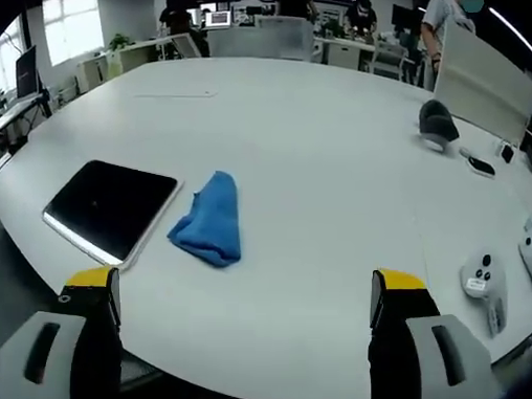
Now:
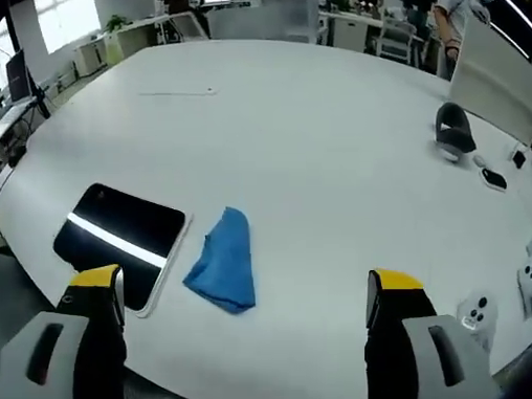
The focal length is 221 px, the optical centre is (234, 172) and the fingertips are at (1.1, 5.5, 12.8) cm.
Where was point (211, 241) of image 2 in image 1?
[199, 198]
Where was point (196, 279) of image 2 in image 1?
[181, 231]
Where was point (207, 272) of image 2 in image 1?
[193, 225]
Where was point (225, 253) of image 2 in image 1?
[211, 207]
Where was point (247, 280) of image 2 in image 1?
[233, 232]
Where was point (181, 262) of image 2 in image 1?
[168, 219]
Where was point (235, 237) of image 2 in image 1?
[222, 193]
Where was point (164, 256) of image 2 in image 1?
[152, 215]
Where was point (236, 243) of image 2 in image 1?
[223, 198]
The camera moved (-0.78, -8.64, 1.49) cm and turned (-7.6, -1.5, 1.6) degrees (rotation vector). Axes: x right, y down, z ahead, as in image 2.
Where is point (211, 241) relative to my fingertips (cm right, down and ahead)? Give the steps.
Same point in image 1: (199, 198)
Lens distortion: small
Corrected for the turn = (199, 198) rotated by (7.6, 1.5, -1.6) degrees = (205, 169)
Disparity in y = 169 - 241 = -72 px
Pixels from centre = 169 - 172 = -3 px
Depth = (focal length * move down - pixels from centre * move ahead) / disparity = (221 * (-8.64) - (-3) * 1.49) / (-72) = (-1909.44 - (-4.47)) / (-72) = -1904.97 / (-72) = 26.5 cm
Right of the camera ≈ -2.9 cm
Down from the camera ≈ 8.6 cm
Offset = (right, down, depth) - fingertips = (-2.9, 8.6, 26.5) - (1.1, 5.5, 12.8) = (-4.0, 3.1, 13.7) cm
Between the fingers? no
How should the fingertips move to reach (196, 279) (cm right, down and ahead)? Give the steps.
Same point in image 1: (181, 231)
Lens distortion: too large to triangulate
Depth ≈ 23.2 cm
Right of the camera ≈ -4.4 cm
Down from the camera ≈ 12.3 cm
Offset = (right, down, depth) - fingertips = (-4.4, 12.3, 23.2) - (1.1, 5.5, 12.8) = (-5.5, 6.8, 10.4) cm
Between the fingers? no
